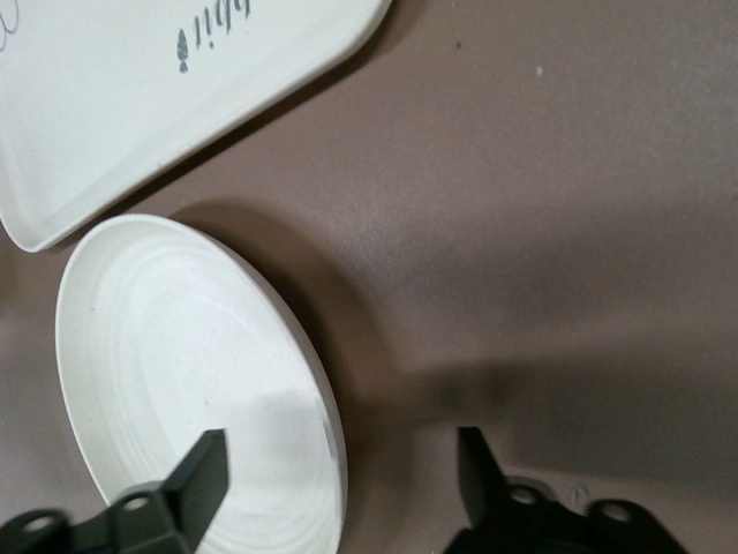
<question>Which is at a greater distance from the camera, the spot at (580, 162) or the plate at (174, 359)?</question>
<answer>plate at (174, 359)</answer>
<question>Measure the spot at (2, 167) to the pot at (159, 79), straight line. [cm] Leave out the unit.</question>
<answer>Not in this picture.</answer>
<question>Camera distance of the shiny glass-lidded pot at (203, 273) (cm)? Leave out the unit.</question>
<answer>Shiny glass-lidded pot not visible.</answer>
